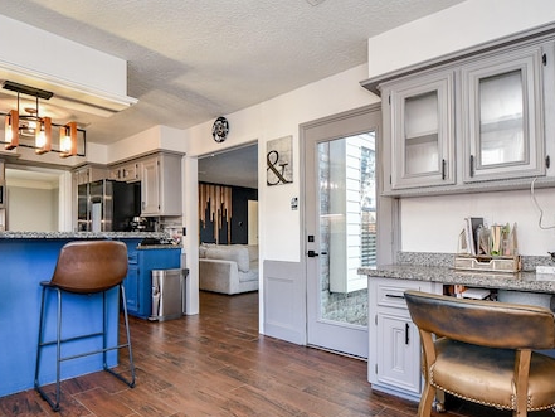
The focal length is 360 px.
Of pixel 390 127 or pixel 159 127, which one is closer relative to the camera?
pixel 390 127

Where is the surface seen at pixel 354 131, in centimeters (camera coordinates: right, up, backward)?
(67, 68, -336)

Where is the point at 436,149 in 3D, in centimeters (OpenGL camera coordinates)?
(107, 40, -263)

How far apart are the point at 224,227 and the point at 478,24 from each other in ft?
27.1

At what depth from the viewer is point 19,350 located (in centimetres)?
232

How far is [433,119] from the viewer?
2653 millimetres

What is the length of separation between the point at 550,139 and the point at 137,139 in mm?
4801

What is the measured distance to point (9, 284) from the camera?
229 centimetres

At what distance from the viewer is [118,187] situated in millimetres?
5261

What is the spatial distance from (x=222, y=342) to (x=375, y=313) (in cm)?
173

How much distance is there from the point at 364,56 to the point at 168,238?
3.32 meters

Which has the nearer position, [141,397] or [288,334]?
[141,397]

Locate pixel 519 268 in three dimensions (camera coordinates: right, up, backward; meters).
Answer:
(1.47, -0.38, -2.35)

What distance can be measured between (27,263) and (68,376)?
3.01 feet

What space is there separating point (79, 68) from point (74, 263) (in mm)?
1632

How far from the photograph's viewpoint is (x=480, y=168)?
2410 mm

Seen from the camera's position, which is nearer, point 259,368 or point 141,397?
point 141,397

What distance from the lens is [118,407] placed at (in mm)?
2146

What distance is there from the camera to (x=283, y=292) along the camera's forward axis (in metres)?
3.74

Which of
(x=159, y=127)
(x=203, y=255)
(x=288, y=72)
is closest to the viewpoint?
(x=288, y=72)

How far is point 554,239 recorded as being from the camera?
239cm

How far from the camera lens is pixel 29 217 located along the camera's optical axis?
9.89 m

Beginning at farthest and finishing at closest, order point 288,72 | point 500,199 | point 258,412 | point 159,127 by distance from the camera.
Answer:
point 159,127
point 288,72
point 500,199
point 258,412
